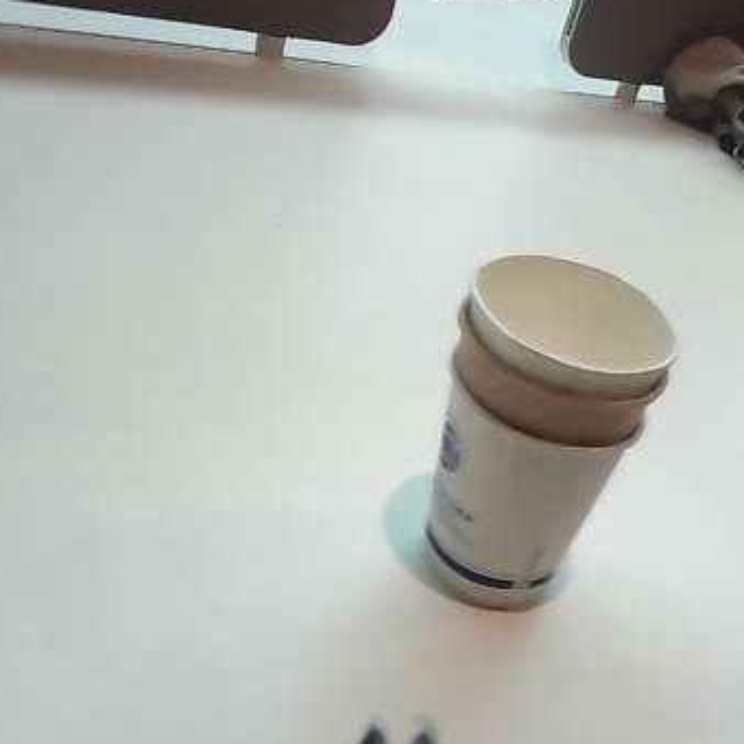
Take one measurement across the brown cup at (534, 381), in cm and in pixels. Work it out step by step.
Actual span ≈ 6.6 cm
Edges: (454, 352), (642, 421)
Span in pixels = √((642 - 454)² + (421 - 352)²) = 200 px
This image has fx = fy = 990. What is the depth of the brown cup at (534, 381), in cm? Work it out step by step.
Distance = focal length · actual span / span in pixels = 990 · 6.6 / 200 = 32.7 cm
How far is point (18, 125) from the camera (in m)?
0.60
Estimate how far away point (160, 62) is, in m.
0.76
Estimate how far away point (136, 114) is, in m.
0.67
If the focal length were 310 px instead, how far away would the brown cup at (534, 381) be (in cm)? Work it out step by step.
Distance = focal length · actual span / span in pixels = 310 · 6.6 / 200 = 10.2 cm
